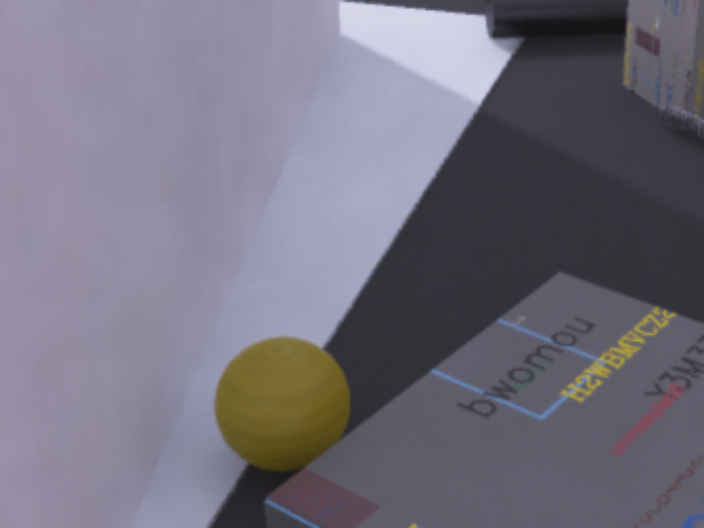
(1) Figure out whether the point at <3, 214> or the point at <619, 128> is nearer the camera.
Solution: The point at <3, 214>.
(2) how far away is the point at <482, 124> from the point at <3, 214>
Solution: 14.0 in.
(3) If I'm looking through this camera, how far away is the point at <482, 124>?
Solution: 23.9 in.
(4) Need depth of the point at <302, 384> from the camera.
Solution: 14.7 in.
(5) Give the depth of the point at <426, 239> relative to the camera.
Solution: 20.3 in.
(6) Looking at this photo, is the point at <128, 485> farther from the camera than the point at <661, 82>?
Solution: No.
